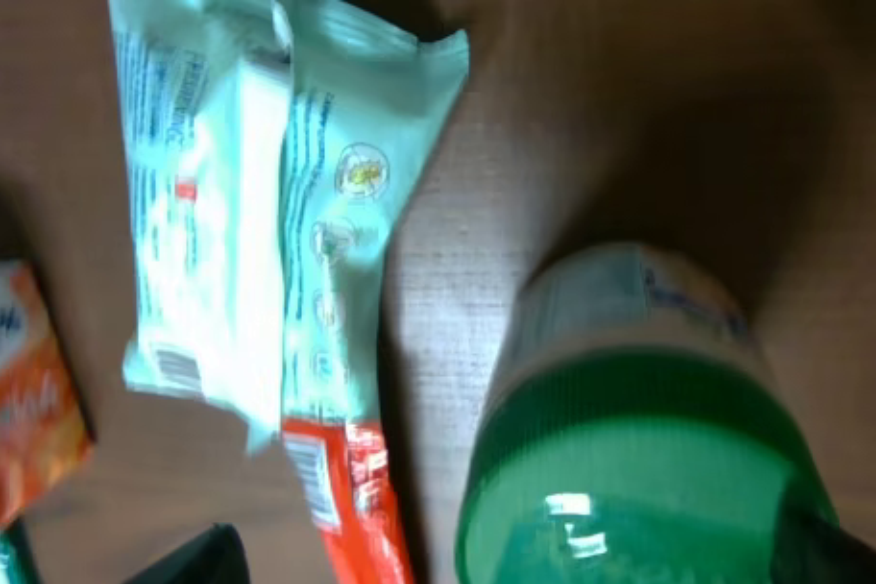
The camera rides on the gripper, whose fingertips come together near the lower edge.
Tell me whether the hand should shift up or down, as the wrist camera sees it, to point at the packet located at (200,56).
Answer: up
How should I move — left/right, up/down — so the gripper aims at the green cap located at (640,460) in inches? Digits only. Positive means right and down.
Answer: +0.9, -0.6
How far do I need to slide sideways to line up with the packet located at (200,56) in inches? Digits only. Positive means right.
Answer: -2.5
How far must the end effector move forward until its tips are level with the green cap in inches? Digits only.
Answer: 0.3
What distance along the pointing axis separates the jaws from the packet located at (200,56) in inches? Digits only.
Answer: 2.8
